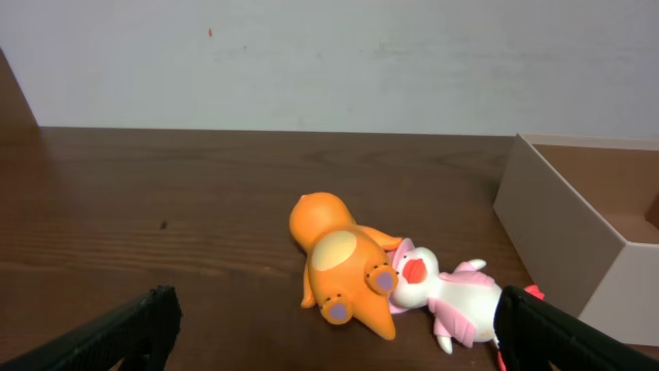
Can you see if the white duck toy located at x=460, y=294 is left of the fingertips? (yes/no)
No.

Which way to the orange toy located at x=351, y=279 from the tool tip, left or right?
right

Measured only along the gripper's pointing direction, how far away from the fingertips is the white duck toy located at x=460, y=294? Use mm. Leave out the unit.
124

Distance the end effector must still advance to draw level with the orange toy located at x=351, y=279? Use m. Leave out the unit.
0.119

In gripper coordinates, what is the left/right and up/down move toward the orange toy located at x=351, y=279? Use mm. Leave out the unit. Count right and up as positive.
14, -98

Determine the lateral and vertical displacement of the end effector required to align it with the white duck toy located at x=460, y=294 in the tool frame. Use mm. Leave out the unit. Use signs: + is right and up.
99, -116

